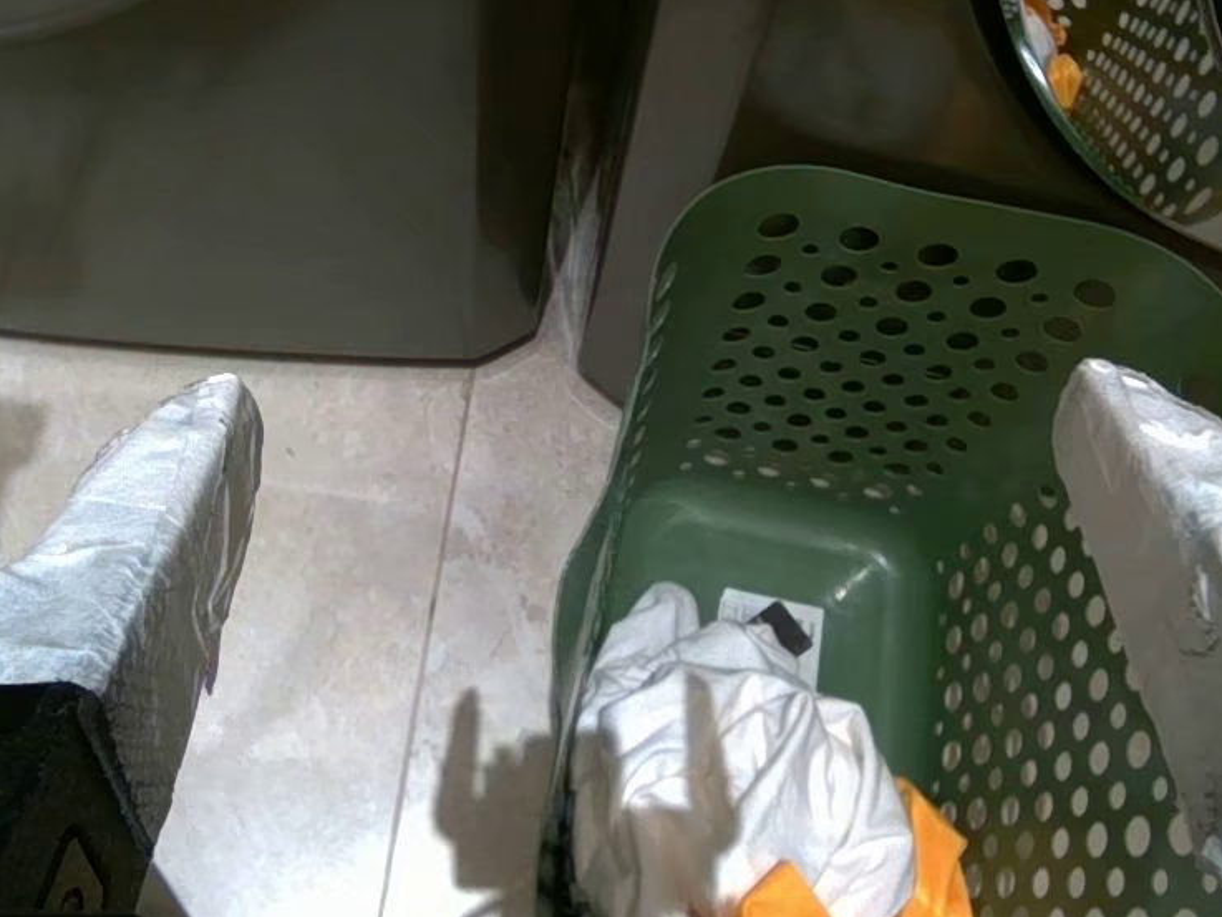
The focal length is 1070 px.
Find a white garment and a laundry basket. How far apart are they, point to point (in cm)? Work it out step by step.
White garment: pixel (727, 768), depth ≈ 52.1 cm
Laundry basket: pixel (881, 315), depth ≈ 54.1 cm
Gap across the image ≈ 23.8 cm
Depth gap = 54.1 - 52.1 = 2.0 cm
Total distance = sqrt(gap across the image^2 + depth gap^2) = sqrt(23.8^2 + 2.0^2) = 23.9 cm
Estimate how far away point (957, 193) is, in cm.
47.4
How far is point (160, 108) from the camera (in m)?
0.515
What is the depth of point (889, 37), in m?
0.408
